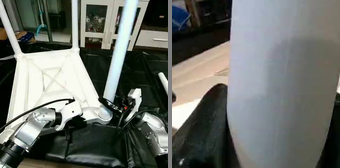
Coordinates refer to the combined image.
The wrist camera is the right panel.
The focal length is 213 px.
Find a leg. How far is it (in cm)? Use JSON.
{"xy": [292, 65], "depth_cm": 6.1}
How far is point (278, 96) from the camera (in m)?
0.06
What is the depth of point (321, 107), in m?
0.07
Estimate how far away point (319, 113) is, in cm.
6.9
